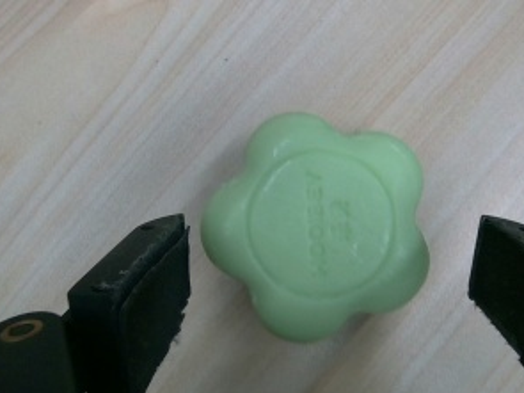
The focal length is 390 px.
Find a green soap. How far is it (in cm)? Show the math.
Location: (311, 232)
Opposite edges: (252, 135), (396, 307)
Size in the image = √((396 − 252)² + (307 − 135)²) = 224 px
Physical size ≈ 6.1 cm
Depth = focal length × physical size / size in the image = 390 × 6.1 / 224 = 10.6 cm
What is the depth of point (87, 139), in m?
0.138
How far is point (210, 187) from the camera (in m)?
0.137
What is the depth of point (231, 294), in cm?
13.5
